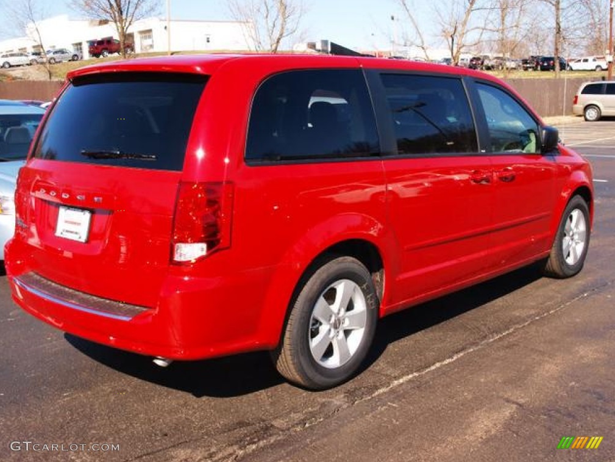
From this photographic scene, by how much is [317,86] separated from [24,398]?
233 cm

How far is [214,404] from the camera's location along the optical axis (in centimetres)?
368

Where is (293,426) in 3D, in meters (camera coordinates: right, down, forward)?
(-0.07, 0.97, 3.43)

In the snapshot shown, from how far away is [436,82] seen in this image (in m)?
4.64

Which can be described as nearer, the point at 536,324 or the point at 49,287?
the point at 49,287

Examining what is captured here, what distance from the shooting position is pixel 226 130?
3.27 metres

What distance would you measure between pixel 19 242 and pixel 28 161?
1.58 ft

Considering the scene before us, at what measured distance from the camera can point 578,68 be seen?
6333 centimetres

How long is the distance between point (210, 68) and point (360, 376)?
1.95m

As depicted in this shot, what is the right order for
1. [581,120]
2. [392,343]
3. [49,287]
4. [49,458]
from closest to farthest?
1. [49,458]
2. [49,287]
3. [392,343]
4. [581,120]

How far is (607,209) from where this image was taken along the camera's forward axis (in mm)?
10107

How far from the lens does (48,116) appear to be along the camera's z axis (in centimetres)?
412

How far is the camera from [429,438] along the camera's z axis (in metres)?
3.32

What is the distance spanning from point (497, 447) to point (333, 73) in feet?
7.06

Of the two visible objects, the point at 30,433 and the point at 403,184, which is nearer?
the point at 30,433

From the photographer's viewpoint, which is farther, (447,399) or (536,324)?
(536,324)

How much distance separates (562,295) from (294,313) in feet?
10.0

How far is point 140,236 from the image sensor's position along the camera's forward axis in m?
3.26

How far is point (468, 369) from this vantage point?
4141 millimetres

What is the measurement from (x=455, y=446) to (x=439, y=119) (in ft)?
7.13

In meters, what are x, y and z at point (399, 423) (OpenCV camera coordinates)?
(0.46, 0.96, 3.46)

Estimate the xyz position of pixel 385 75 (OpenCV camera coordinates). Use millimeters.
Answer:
(476, -948, 4222)

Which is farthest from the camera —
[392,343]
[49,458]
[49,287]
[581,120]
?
[581,120]
